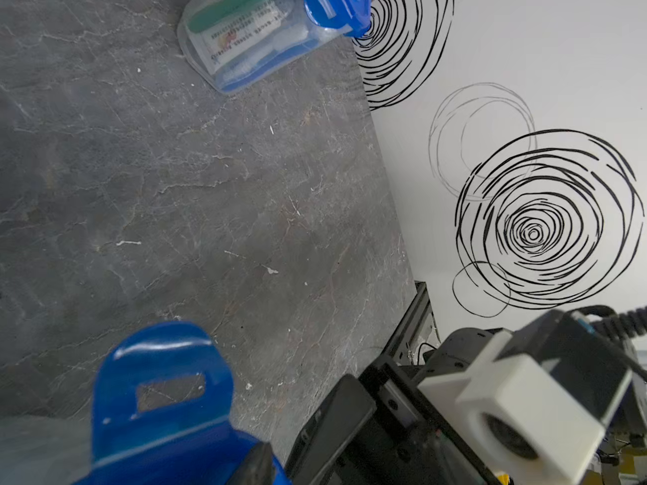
Pixel (539, 383) is at a depth of 9.5 cm.
From the camera's viewpoint, the closer of the toiletry kit at (244, 36) and pixel (137, 270) is pixel (137, 270).
In the depth comparison of pixel (497, 237) and pixel (52, 384), the closer one is pixel (52, 384).
